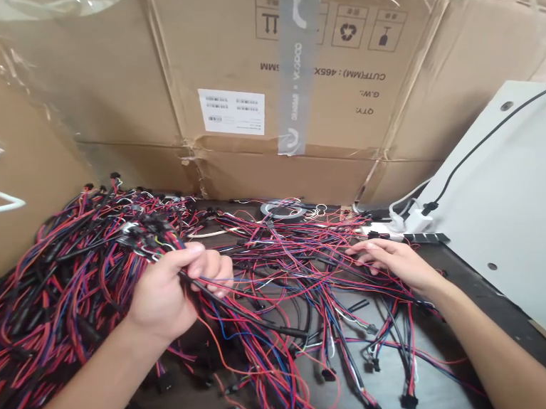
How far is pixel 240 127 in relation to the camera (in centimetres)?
39.7

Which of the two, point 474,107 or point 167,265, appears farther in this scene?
point 474,107

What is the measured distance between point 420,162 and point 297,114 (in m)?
0.284

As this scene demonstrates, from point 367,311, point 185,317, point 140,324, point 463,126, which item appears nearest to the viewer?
point 140,324

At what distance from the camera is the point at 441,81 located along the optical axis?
0.322m

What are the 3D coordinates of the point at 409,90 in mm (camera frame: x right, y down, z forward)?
(211, -234, 329)

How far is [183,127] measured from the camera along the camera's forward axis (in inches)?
16.08

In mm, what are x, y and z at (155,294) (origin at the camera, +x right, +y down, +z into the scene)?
(-95, 98, 194)

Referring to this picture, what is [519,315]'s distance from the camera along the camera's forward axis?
289 mm

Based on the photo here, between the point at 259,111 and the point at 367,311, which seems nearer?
the point at 367,311

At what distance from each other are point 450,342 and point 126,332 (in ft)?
1.249

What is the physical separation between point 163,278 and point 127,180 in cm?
43.4

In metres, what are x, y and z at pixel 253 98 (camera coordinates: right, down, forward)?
(-0.028, -0.219, 0.357)

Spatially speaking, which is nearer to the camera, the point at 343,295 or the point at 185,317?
the point at 185,317

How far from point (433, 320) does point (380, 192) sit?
325 millimetres

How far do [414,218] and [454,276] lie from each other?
15.0 centimetres

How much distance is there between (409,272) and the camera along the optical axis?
0.283m

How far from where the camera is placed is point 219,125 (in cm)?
39.7

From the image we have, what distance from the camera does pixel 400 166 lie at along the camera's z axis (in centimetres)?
43.5

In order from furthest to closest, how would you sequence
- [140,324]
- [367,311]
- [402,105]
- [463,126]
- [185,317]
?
[463,126] → [402,105] → [367,311] → [185,317] → [140,324]

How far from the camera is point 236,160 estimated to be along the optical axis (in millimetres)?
445

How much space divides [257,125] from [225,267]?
0.306m

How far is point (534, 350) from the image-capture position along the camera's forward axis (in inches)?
9.79
